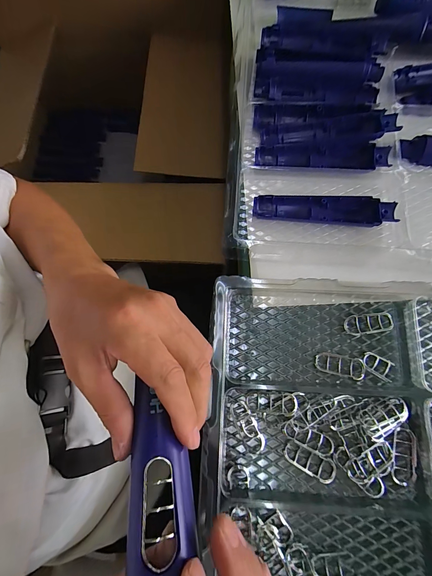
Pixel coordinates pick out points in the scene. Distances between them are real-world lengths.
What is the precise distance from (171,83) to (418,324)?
823mm

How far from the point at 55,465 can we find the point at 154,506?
0.17 meters

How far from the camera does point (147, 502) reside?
15.5cm

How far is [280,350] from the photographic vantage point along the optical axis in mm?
317

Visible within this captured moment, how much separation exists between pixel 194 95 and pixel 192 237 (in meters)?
0.49

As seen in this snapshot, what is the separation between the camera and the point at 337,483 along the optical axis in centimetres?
28.2

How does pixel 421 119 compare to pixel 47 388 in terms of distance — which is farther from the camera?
pixel 421 119

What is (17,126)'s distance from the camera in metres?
0.77

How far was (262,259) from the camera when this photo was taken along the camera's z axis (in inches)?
13.47

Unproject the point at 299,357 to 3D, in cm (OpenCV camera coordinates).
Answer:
(9.4, 7.8, 31.3)

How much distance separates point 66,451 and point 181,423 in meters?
0.18

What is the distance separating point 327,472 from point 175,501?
19.5cm

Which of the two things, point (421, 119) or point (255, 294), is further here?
point (421, 119)

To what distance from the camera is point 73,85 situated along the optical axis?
70.3 cm

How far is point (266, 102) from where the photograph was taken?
1.240 ft

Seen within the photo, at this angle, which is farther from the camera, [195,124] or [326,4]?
[195,124]

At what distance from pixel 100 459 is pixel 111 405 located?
15.3 centimetres

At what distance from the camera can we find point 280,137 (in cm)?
37.5

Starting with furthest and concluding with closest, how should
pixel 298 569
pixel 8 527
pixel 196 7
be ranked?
pixel 196 7
pixel 298 569
pixel 8 527

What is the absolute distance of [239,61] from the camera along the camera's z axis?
405 mm

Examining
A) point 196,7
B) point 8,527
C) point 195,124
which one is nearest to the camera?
point 8,527

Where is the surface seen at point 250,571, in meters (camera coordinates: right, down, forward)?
(0.018, 0.148, 0.145)

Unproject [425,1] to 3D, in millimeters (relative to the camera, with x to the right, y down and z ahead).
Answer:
(285, -388, 376)
